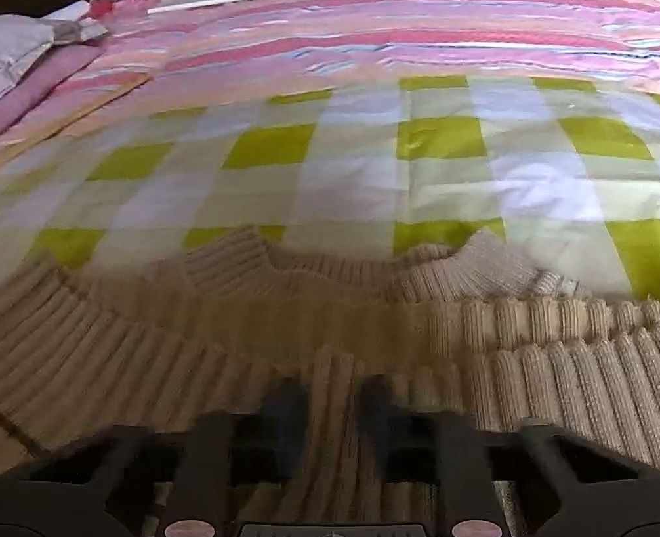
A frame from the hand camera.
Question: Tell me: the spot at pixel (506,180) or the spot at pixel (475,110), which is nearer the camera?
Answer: Going with the spot at pixel (506,180).

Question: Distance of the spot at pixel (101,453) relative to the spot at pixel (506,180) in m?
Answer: They're about 0.245m apart.

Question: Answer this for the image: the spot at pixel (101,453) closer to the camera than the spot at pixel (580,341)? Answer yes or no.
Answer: yes

